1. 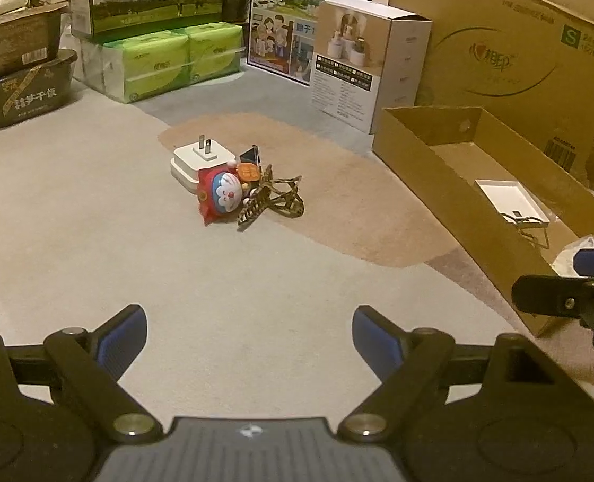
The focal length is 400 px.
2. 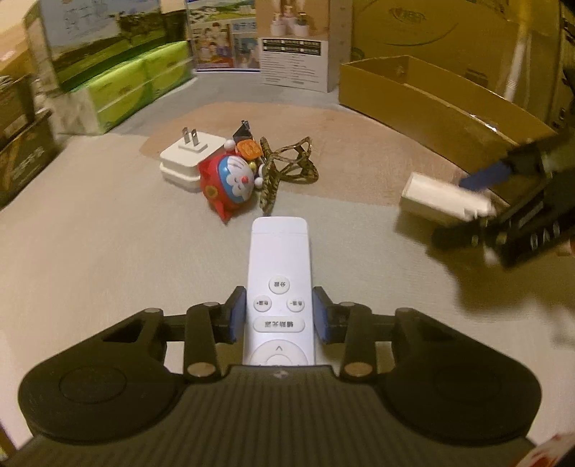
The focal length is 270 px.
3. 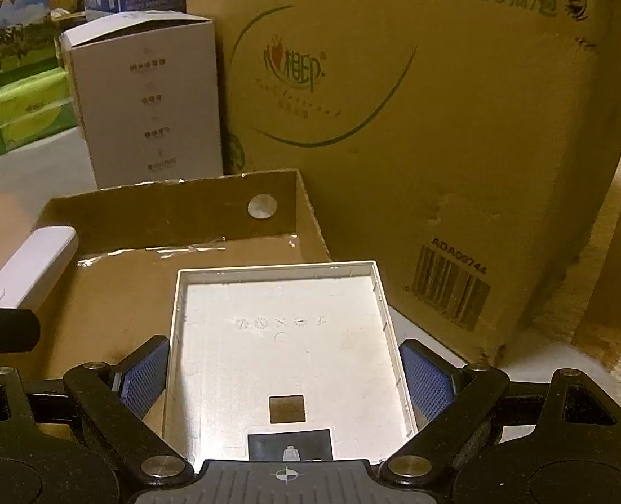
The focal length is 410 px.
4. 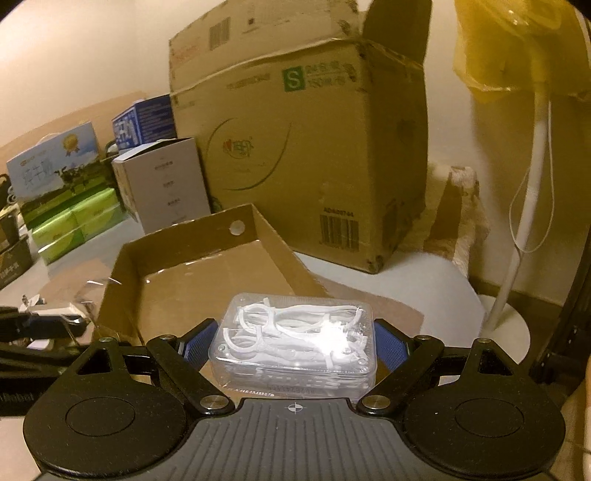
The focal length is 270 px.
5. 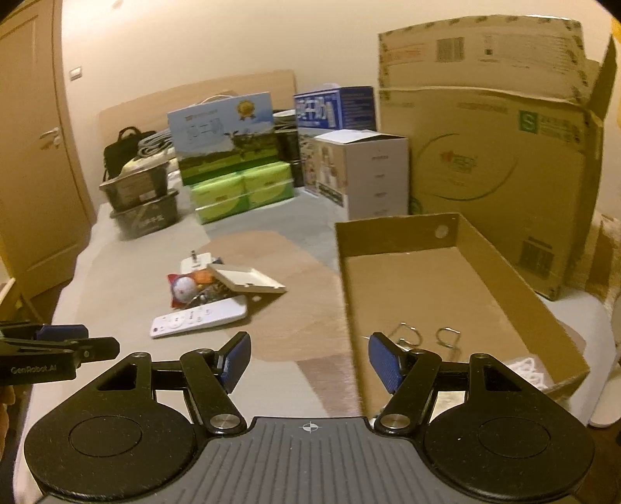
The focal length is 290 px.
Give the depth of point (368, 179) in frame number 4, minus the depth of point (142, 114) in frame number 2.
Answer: -116 mm.
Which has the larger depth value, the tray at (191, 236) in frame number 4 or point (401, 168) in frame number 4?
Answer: The tray at (191, 236) in frame number 4.
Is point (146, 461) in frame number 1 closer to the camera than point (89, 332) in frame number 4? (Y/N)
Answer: Y.
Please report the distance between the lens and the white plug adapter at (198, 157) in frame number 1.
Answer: 415 mm.
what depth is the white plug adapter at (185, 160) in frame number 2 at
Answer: 234 mm.
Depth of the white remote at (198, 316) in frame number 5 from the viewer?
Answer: 363 mm.
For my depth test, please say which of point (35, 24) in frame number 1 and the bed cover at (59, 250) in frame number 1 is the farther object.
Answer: Point (35, 24) in frame number 1.
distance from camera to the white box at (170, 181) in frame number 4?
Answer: 417 mm.
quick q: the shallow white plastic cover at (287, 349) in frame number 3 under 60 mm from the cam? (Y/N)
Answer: N.
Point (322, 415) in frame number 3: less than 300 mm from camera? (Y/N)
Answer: Y.
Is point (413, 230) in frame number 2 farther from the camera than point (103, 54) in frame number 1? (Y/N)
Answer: N.
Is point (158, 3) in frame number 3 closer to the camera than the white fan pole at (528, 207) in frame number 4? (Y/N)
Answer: Y.
